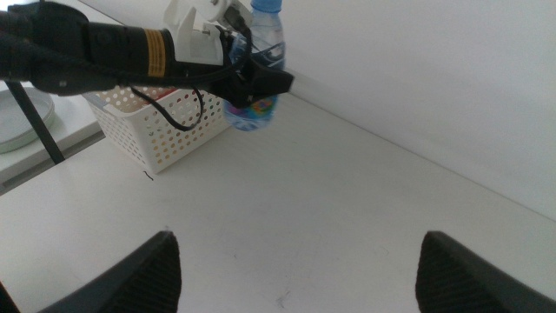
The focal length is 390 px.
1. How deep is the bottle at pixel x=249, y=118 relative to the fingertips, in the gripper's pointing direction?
31.3cm forward.
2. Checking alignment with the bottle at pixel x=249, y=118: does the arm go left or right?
Should be left.
